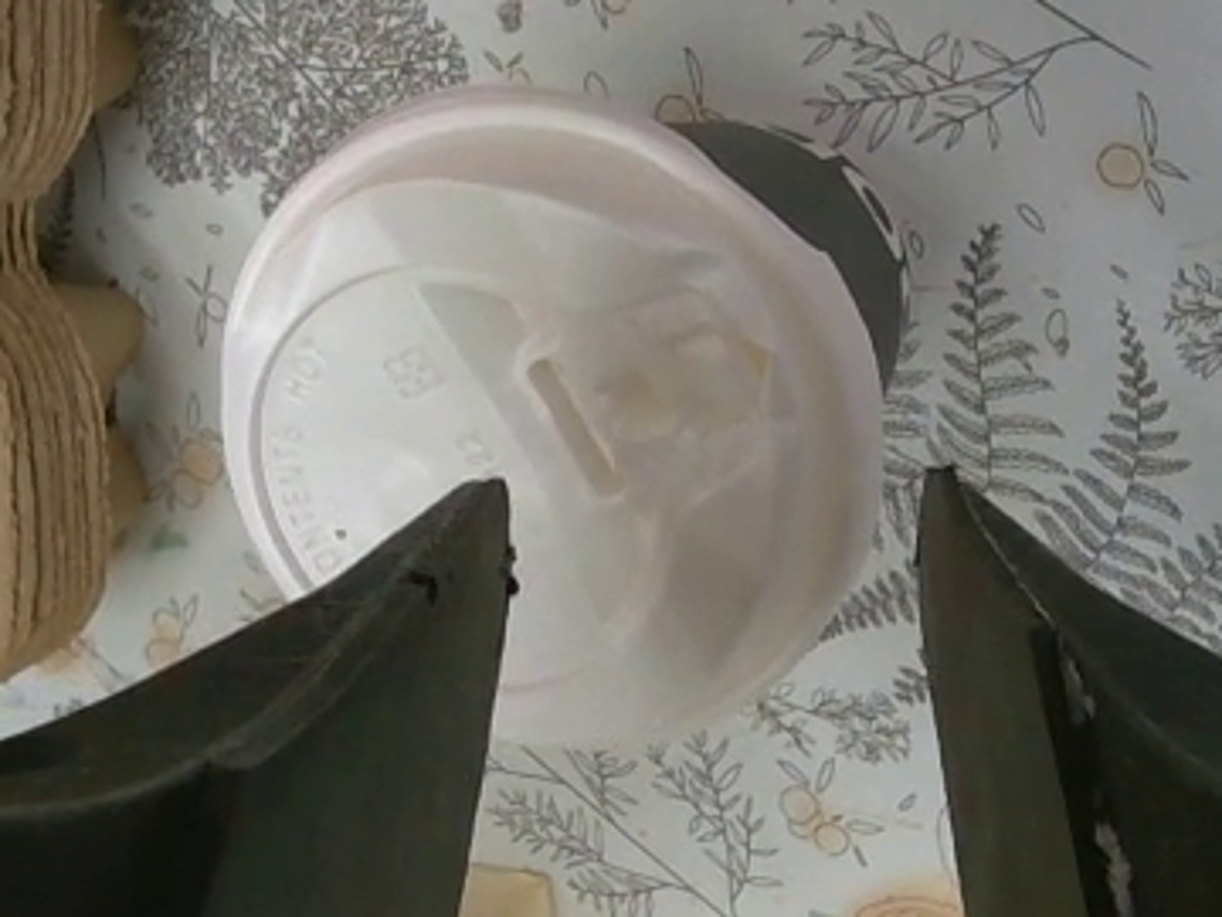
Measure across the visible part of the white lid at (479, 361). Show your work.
Actual span ≈ 8.6 cm
Edge pixels: (271, 220), (833, 601)
Span in pixels = √((833 - 271)² + (601 - 220)²) = 679 px
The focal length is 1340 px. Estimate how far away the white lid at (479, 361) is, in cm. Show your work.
Distance from the camera = focal length × actual span / span in pixels = 1340 × 8.6 / 679 = 17.0 cm
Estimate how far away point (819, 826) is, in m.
0.304
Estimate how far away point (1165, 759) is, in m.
0.072
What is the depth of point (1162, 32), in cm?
24.0
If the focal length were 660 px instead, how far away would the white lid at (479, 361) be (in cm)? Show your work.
Distance from the camera = focal length × actual span / span in pixels = 660 × 8.6 / 679 = 8.4 cm
